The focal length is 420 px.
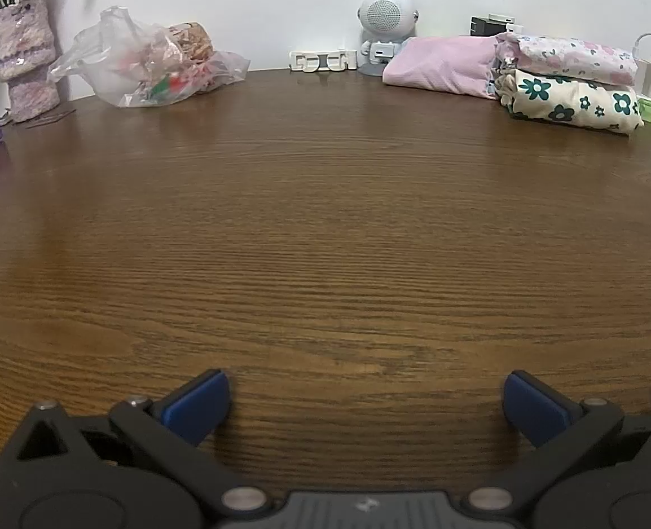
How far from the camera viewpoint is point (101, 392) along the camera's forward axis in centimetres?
15.9

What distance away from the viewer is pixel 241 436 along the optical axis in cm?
14.3

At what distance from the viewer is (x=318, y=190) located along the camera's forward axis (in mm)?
282

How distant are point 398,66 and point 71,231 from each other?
0.427 m

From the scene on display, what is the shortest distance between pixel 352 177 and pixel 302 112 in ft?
0.556

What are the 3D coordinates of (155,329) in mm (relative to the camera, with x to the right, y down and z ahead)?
(-82, 30, 188)

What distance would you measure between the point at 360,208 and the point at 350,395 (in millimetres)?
138

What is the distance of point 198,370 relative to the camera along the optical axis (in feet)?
0.552

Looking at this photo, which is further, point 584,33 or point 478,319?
point 584,33

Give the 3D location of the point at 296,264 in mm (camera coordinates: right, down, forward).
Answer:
(-15, 0, 220)

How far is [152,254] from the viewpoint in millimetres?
236

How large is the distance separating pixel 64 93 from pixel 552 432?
920mm

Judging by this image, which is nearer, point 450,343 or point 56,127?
point 450,343

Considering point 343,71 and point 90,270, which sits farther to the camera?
point 343,71

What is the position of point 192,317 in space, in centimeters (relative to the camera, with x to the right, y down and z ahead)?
(-6.4, 2.5, 19.3)

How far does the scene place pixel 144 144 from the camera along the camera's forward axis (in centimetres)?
39.2

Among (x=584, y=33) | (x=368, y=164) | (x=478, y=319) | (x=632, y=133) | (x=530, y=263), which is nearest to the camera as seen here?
(x=478, y=319)

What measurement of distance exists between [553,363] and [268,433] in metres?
0.120

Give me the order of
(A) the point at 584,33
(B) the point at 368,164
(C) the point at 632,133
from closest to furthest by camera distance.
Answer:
(B) the point at 368,164
(C) the point at 632,133
(A) the point at 584,33

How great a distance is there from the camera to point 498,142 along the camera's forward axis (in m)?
0.348

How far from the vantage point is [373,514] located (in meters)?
0.055

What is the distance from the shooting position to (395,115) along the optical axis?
0.406 m

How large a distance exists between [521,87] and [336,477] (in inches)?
15.73
